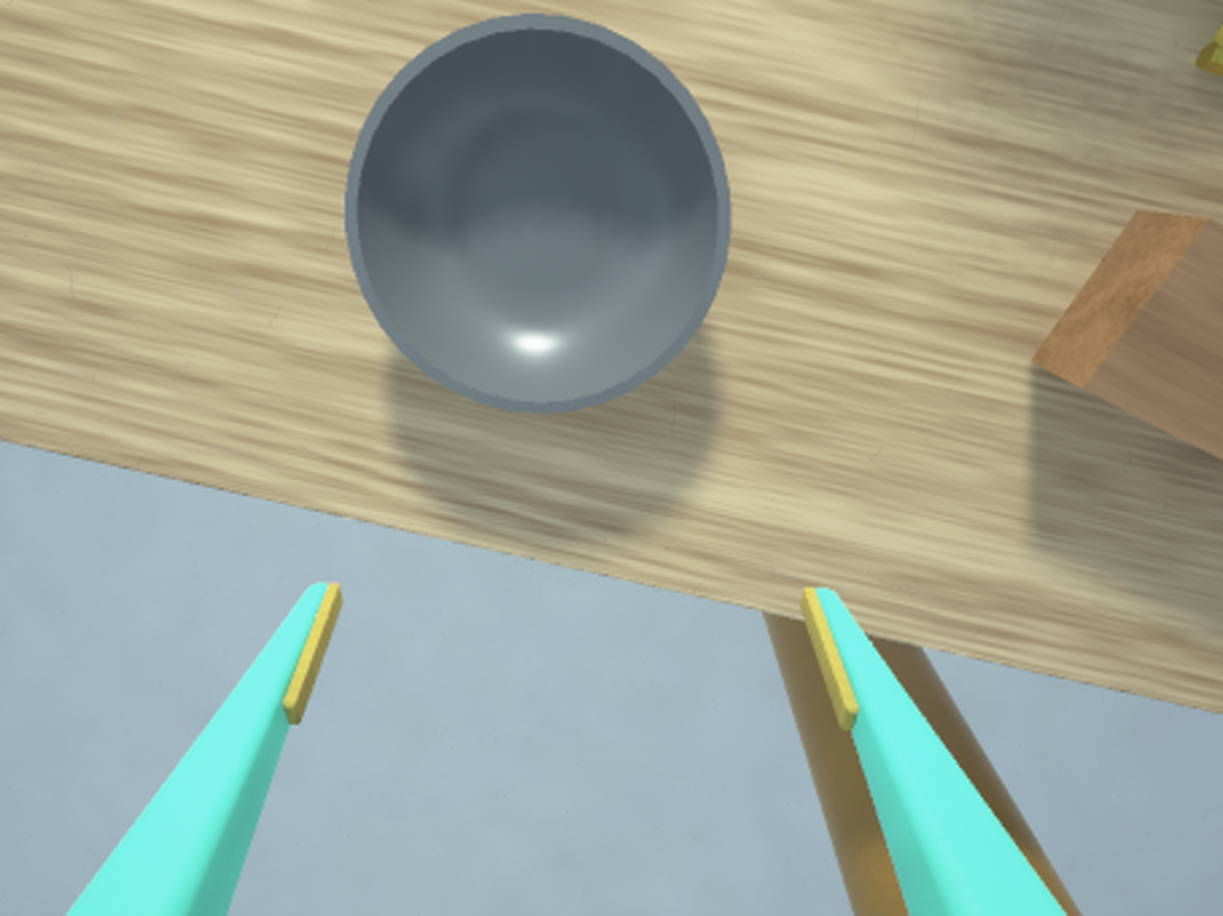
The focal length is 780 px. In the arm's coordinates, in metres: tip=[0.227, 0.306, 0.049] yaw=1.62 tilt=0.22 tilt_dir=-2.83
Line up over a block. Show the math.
Block: pixel (1170, 332)
Going straight down, the gripper lands at: (591, 413)
Gap right in the image ≈ 0.135 m
Gap up in the image ≈ 0.032 m
Image right, in the arm's axes = (cos(yaw), sin(yaw)) = (cos(1.62), sin(1.62)) = (-0.049, 0.999)
Image up, in the arm's axes = (-sin(yaw), cos(yaw)) = (-0.999, -0.049)
Move = gap right × image right + gap up × image up = 0.135 × (-0.049, 0.999) + 0.032 × (-0.999, -0.049) = (-0.039, 0.133) m
Goal = tip + move = (0.227, 0.306) + (-0.039, 0.133) = (0.188, 0.439) m
Length of the move = √((-0.039)² + 0.133²) = 0.139 m
Lined up to begin with (within 0.02 m)? 0.139 ≥ 0.02, so no
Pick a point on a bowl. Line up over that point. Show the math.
Bowl: pixel (537, 214)
Going straight down, the gripper lands at: (591, 413)
Gap right in the image ≈ -0.014 m
Gap up in the image ≈ 0.056 m
Image right, in the arm's axes = (cos(yaw), sin(yaw)) = (cos(1.62), sin(1.62)) = (-0.049, 0.999)
Image up, in the arm's axes = (-sin(yaw), cos(yaw)) = (-0.999, -0.049)
Move = gap right × image right + gap up × image up = -0.014 × (-0.049, 0.999) + 0.056 × (-0.999, -0.049) = (-0.055, -0.017) m
Goal = tip + move = (0.227, 0.306) + (-0.055, -0.017) = (0.172, 0.289) m
Length of the move = √((-0.055)² + (-0.017)²) = 0.058 m
Lined up to begin with (within 0.02 m)? 0.058 ≥ 0.02, so no
